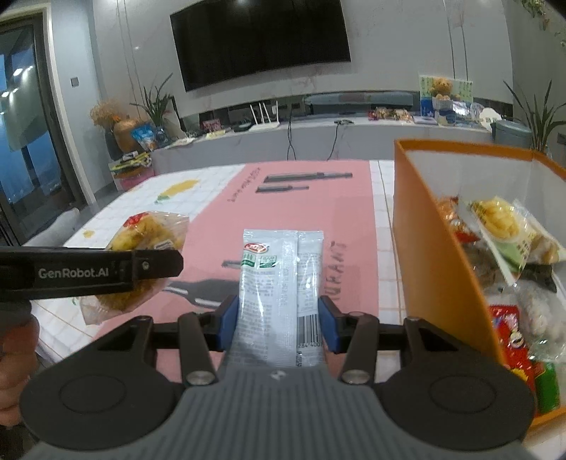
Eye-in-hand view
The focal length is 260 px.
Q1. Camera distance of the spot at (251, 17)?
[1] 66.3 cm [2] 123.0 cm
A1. 2

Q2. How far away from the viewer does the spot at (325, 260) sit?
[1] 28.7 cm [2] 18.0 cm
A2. 1

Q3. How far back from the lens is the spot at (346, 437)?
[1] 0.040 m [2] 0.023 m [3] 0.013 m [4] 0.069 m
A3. 1

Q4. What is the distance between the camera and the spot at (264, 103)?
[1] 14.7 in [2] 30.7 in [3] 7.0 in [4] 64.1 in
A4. 4

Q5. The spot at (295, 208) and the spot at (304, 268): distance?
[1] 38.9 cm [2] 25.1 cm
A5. 2

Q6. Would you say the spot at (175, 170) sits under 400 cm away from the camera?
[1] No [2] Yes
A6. 2

